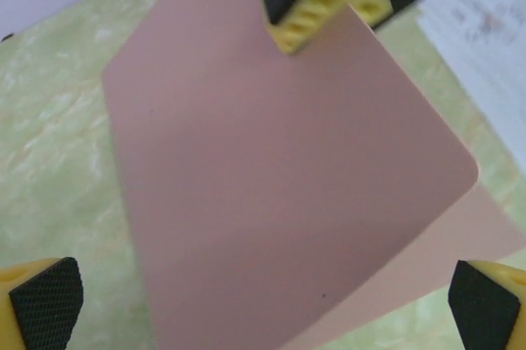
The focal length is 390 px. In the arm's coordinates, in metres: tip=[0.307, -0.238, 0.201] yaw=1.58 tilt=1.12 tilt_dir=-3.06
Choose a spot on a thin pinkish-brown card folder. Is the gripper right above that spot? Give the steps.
Thin pinkish-brown card folder: at (303, 196)
Going straight down, the gripper lands at: (294, 318)
Offset right in the picture ≈ 0.008 m
Offset up in the picture ≈ 0.046 m
Picture right, in the arm's axes = (cos(yaw), sin(yaw)) = (cos(1.58), sin(1.58)) = (-0.009, 1.000)
Picture up, in the arm's axes = (-sin(yaw), cos(yaw)) = (-1.000, -0.009)
Move = offset right × picture right + offset up × picture up = 0.008 × (-0.009, 1.000) + 0.046 × (-1.000, -0.009) = (-0.046, 0.008) m
Target = tip + move = (0.307, -0.238) + (-0.046, 0.008) = (0.261, -0.230) m
Length of the move = √((-0.046)² + 0.008²) = 0.047 m
Lined up (within 0.02 m)? 0.047 ≥ 0.02, so no
